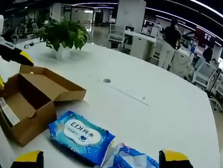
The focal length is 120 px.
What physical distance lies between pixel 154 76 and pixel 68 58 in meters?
0.63

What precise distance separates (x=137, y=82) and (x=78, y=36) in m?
0.50

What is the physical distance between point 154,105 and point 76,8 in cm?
700.1

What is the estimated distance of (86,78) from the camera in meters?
0.62

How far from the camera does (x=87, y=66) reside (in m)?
0.74

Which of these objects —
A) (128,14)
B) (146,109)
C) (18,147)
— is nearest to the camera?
(18,147)

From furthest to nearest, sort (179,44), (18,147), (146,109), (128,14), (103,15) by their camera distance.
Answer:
(103,15) → (128,14) → (179,44) → (146,109) → (18,147)

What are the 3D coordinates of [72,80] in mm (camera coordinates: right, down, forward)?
(-197, -19, 574)

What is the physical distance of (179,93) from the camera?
656mm

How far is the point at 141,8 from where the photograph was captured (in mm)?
4754

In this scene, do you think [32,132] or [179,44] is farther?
[179,44]

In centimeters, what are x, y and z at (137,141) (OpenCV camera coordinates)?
(8.6, 18.1, 33.7)

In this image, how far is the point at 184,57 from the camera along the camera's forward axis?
2378mm

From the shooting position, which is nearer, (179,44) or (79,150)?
(79,150)

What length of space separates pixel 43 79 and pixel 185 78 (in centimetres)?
297.4

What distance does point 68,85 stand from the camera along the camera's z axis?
474mm

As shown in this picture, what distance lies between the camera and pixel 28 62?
0.729 ft

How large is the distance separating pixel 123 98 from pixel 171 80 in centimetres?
48.0

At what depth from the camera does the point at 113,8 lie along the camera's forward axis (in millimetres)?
5192

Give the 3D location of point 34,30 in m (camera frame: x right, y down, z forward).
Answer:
(-3.809, -2.902, 4.670)

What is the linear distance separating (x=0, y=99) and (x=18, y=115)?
0.14m

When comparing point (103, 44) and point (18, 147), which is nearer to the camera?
point (18, 147)

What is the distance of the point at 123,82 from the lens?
64.4 cm
